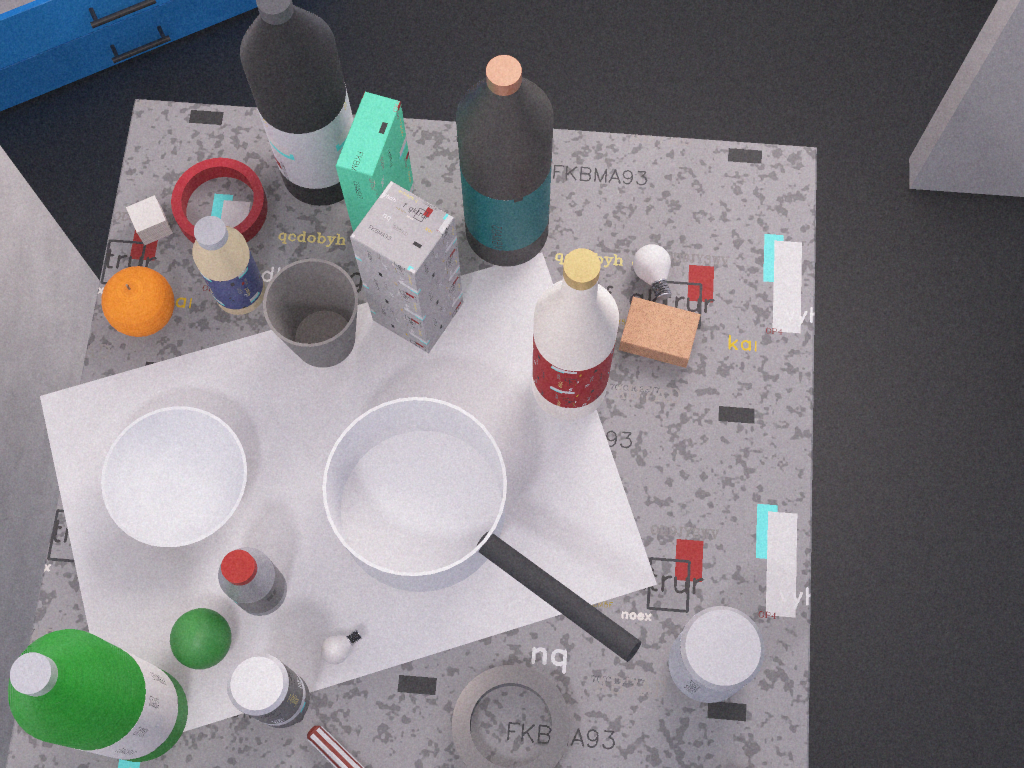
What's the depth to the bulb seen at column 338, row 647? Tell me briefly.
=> The depth is 1.29 m.
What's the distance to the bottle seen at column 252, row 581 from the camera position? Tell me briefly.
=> 1.24 m.
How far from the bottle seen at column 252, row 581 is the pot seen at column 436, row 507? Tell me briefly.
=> About 0.21 m apart.
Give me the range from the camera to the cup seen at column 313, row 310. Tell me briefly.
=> Somewhere near 1.42 m.
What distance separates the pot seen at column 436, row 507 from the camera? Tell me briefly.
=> I'd estimate 1.36 m.
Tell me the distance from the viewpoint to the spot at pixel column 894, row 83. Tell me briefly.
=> 2.57 m from the camera.
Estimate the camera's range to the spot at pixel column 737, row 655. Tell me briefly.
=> 1.21 m or so.
